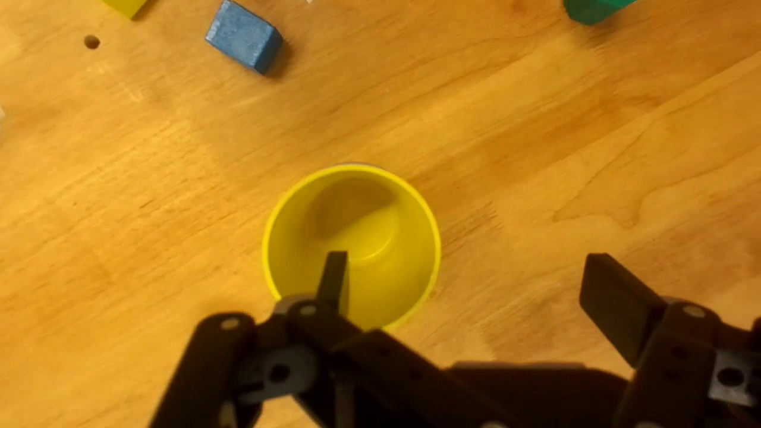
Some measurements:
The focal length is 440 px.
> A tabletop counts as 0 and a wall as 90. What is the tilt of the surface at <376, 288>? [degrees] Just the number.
85
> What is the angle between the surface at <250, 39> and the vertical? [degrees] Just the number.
90
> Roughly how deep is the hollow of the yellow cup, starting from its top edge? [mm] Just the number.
100
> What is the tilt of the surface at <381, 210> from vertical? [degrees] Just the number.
87
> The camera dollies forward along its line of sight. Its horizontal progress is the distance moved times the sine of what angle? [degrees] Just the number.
8
